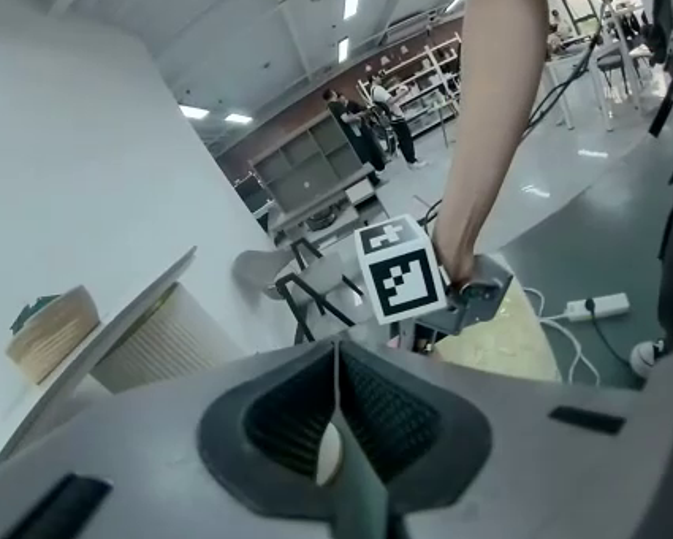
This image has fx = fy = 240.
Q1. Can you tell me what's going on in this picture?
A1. A tilted view past a dark gripper shows someone's arm reaching down to a handheld device with a black-and-white marker cube, in a large indoor room with furniture and people in the background.

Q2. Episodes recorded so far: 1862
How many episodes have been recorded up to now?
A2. 1862 episodes

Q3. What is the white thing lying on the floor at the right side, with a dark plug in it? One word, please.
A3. Powerstrip

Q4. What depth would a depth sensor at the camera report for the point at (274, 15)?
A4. Approximately 1.89 m.

